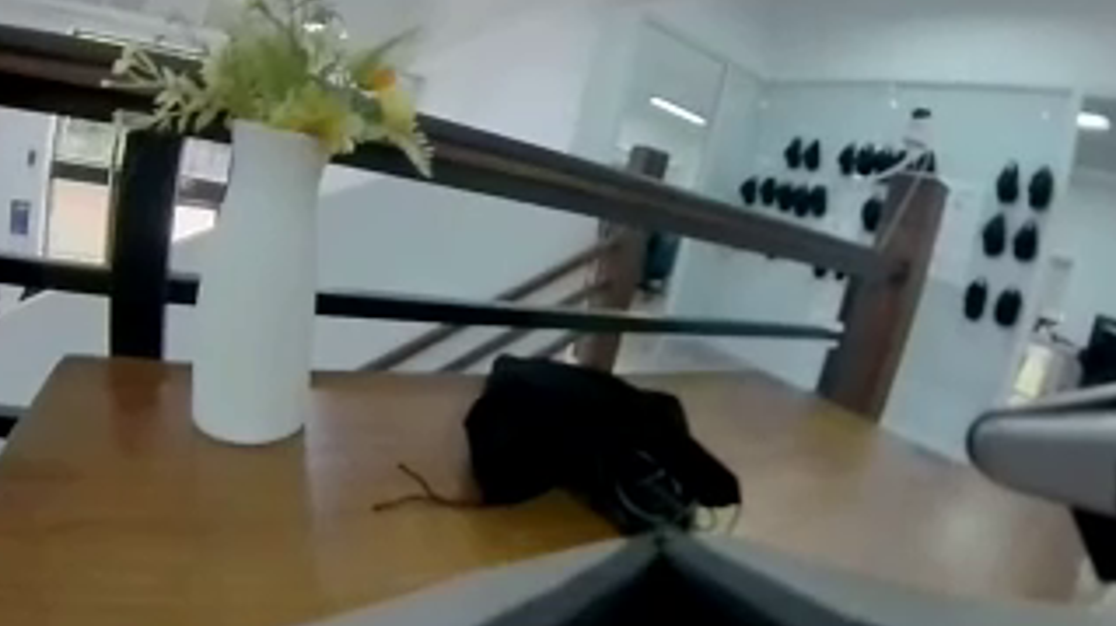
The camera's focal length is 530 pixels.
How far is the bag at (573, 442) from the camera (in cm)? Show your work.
Real size ≈ 24.1 cm
Edge pixels: (465, 420), (736, 476)
Size in pixels = √((736 - 465)² + (476 - 420)²) = 277 px
Depth = focal length · real size / size in pixels = 530 · 24.1 / 277 = 46.1 cm
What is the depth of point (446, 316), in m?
0.74
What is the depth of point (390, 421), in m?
0.49
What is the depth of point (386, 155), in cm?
61.5
